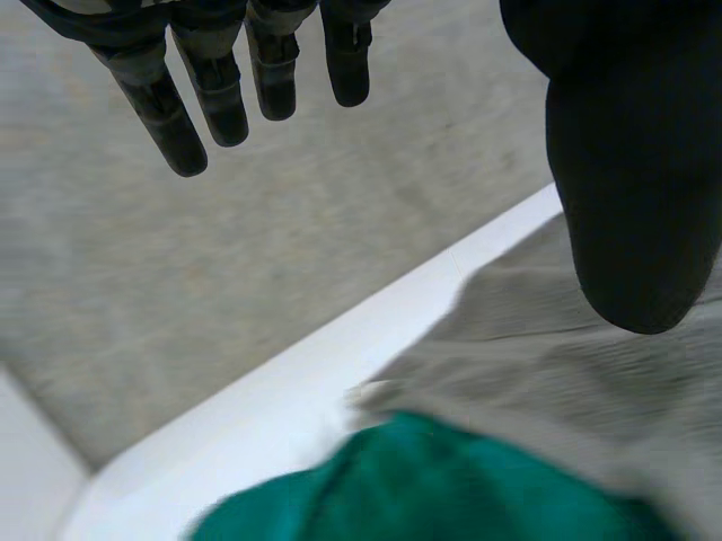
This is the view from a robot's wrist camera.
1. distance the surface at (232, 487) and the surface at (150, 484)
15.4 centimetres
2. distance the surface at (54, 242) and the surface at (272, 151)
30.7 centimetres
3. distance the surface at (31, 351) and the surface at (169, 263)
20.7 centimetres
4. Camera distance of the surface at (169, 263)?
60.8 centimetres
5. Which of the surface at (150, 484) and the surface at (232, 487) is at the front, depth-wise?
the surface at (232, 487)
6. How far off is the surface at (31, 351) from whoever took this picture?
57.3 centimetres
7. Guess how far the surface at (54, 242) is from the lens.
56.7 centimetres
